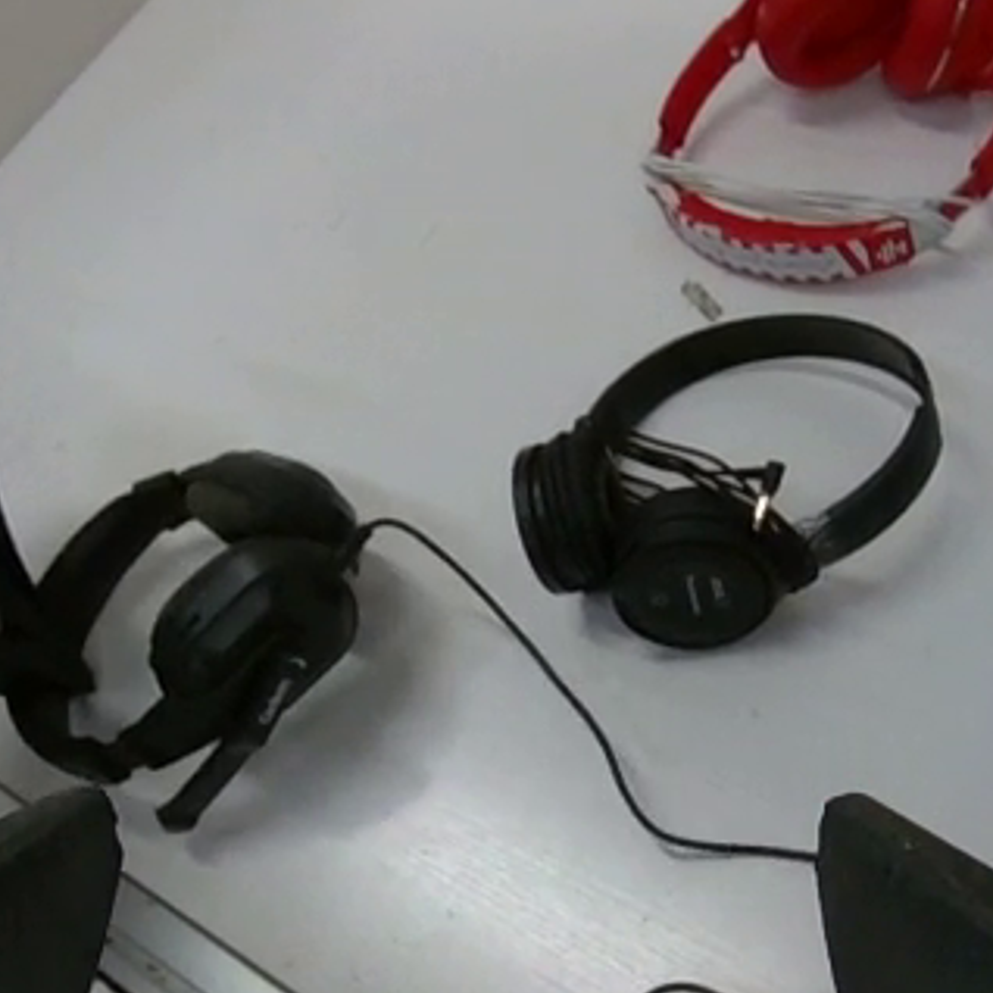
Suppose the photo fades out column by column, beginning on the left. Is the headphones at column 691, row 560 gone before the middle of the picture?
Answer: No
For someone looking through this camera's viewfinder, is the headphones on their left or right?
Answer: Right
